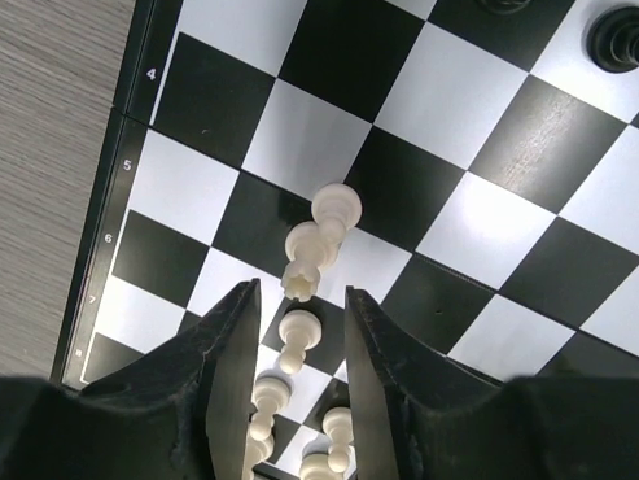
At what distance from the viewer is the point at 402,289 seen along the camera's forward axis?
0.177 metres

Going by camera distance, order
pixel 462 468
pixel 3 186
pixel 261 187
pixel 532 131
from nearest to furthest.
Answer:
pixel 462 468
pixel 532 131
pixel 261 187
pixel 3 186

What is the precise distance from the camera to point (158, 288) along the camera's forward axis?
0.631 feet

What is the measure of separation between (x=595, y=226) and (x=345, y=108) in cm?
8.4

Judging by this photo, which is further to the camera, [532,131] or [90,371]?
[90,371]

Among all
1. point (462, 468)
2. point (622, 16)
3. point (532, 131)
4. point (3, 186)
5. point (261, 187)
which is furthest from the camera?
point (3, 186)

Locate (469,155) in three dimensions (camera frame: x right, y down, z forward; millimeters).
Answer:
(44, -25, 151)

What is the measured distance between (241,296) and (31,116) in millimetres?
118

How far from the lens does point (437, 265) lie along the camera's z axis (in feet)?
0.558

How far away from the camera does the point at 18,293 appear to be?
0.743ft

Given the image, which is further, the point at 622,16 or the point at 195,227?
the point at 195,227

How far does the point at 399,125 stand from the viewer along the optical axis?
0.492ft

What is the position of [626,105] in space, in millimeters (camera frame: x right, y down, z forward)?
(84, -37, 138)

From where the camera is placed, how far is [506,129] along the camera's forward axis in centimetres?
14.6

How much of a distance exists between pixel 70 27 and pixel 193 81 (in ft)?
0.172

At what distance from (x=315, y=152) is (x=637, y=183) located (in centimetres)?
9.5

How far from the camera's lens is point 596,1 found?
128 millimetres

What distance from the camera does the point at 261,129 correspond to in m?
0.157

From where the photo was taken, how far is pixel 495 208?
15.8cm

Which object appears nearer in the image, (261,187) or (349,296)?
(349,296)

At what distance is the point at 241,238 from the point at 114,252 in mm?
51

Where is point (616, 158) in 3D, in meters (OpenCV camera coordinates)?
(0.085, -0.023, 0.145)

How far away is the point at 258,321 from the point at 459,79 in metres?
0.087
